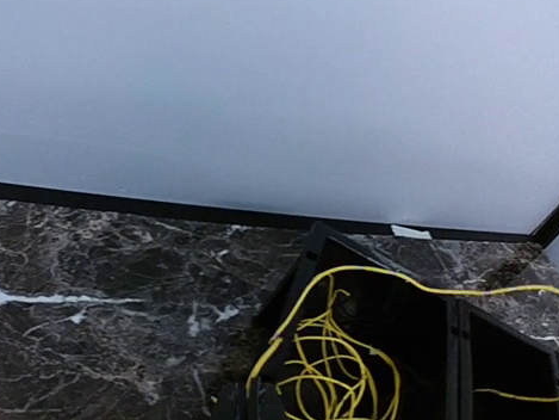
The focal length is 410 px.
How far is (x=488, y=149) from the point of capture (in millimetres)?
442

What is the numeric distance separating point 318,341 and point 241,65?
208mm

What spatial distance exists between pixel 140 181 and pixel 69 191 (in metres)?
0.06

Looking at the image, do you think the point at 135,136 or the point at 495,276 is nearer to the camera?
the point at 135,136

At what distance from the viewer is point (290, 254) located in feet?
1.16

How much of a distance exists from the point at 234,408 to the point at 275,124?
0.28 m

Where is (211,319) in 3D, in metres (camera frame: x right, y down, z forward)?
(-0.046, 0.076, 0.275)

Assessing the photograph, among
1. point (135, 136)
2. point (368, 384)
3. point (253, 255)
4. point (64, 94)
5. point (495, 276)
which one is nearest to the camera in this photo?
point (64, 94)

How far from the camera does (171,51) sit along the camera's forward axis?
0.26 m

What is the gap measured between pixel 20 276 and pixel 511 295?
52.5cm

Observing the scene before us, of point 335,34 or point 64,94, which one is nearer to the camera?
point 64,94

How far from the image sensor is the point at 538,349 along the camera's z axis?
0.27 metres

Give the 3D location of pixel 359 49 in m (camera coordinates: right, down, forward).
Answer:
(0.064, -0.124, 0.299)

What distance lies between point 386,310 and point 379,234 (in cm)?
18.7

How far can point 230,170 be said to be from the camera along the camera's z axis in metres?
0.35

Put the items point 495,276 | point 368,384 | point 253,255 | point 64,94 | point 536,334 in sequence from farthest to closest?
1. point 495,276
2. point 536,334
3. point 253,255
4. point 368,384
5. point 64,94

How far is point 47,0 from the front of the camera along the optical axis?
0.20m

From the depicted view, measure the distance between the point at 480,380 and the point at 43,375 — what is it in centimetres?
32.5

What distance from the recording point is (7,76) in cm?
23.0

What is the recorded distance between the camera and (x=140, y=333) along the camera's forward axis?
0.24 meters

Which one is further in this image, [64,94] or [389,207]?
[389,207]

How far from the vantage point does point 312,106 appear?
12.94 inches

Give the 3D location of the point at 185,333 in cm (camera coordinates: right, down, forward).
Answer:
(-6.1, 8.3, 25.9)
